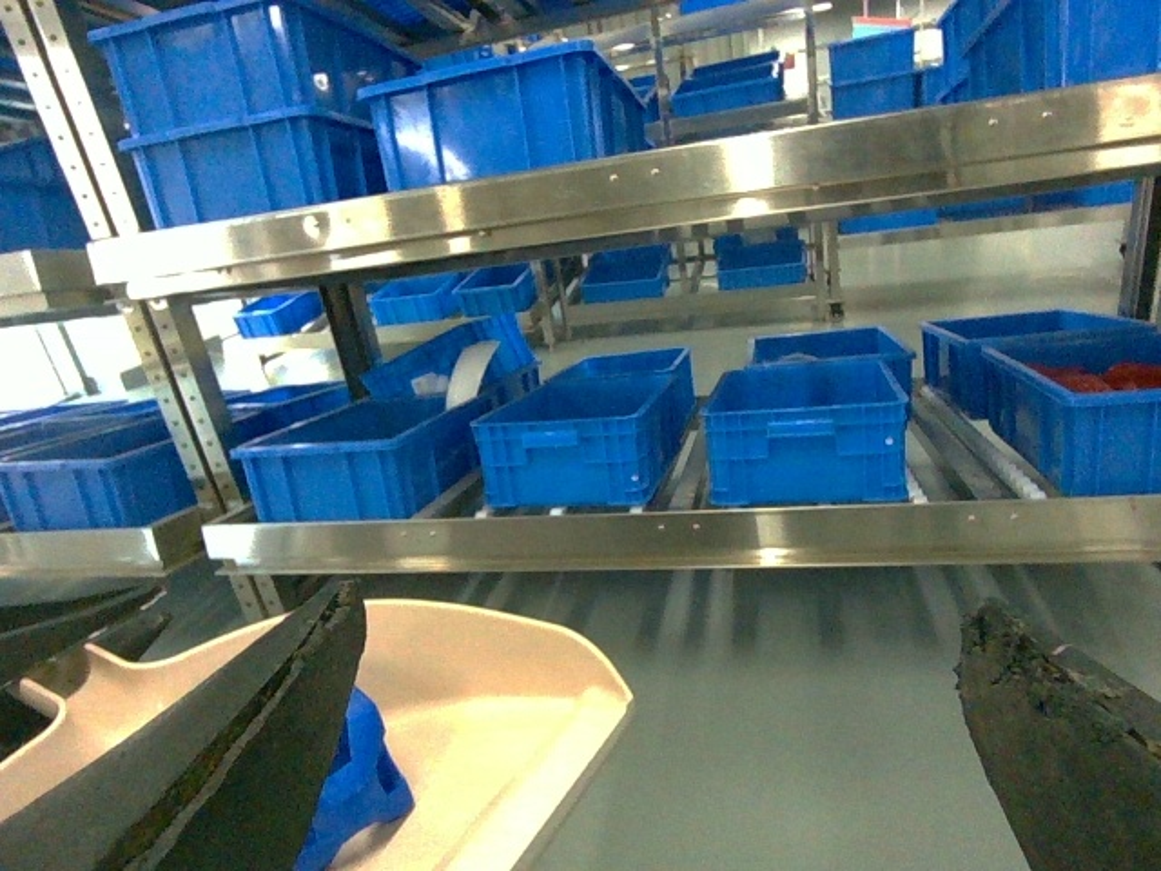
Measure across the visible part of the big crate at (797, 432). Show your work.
Physical span: about 30.5 cm
Opposite edges: (707, 435), (904, 430)
Span in the image = sqrt((904 - 707)^2 + (435 - 430)^2) = 197 px
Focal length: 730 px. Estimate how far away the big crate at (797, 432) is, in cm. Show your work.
Depth = focal length * physical span / span in the image = 730 * 30.5 / 197 = 113.0 cm
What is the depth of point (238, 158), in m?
1.138
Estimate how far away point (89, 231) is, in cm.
133.3
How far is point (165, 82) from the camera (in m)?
1.122
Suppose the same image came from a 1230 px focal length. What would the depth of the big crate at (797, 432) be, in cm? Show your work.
Depth = focal length * physical span / span in the image = 1230 * 30.5 / 197 = 190.4 cm
